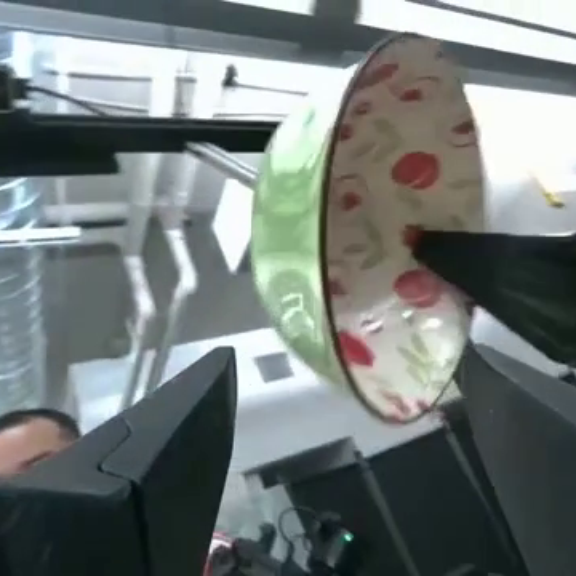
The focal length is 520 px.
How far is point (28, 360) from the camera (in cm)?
263.3
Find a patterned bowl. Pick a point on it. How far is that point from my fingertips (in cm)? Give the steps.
Where the fingertips would meet: pixel (363, 376), depth ≈ 10.9 cm
Patterned bowl: pixel (370, 175), depth ≈ 20.5 cm
Forward = object depth - fingertip depth = 20.5 - 10.9 = 9.6 cm
Right of the fingertips ≈ 1.2 cm
Down from the fingertips ≈ -6.2 cm
Straight-line distance = √(forward² + right² + down²) = √(9.6² + 1.2² + (-6.2)²) = 11.5 cm
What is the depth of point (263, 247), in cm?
15.7
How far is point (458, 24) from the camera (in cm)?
139.9
